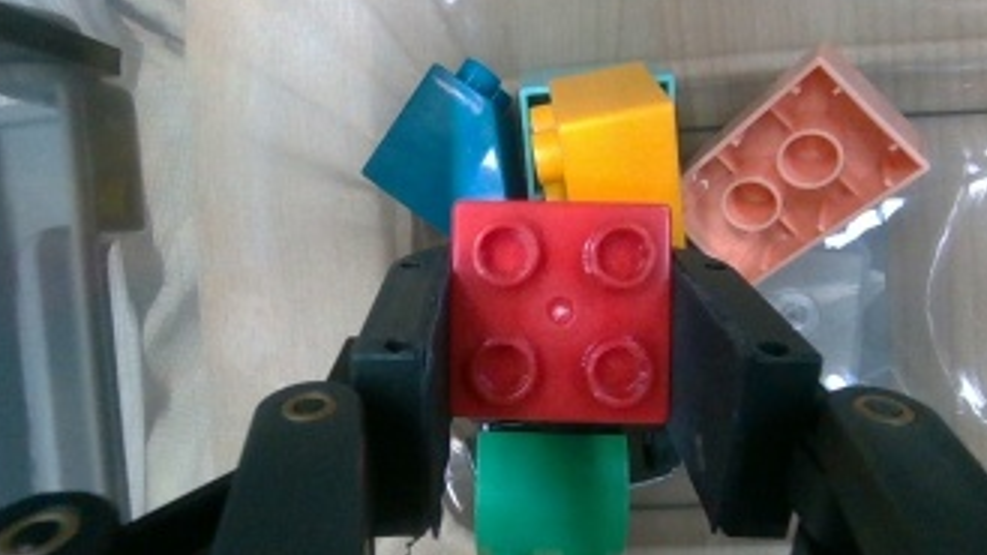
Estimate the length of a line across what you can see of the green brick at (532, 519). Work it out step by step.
Physical size ≈ 3.1 cm
Edges: (475, 517), (628, 523)
Size in pixels = √((628 − 475)² + (523 − 517)²) = 153 px
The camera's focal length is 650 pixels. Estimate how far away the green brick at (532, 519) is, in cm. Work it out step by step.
Depth = focal length × physical size ÷ size in pixels = 650 × 3.1 ÷ 153 = 13.2 cm
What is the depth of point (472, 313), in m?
0.096
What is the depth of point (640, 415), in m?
0.095
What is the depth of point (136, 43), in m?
0.179
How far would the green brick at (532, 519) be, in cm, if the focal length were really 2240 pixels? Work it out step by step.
Depth = focal length × physical size ÷ size in pixels = 2240 × 3.1 ÷ 153 = 45.4 cm
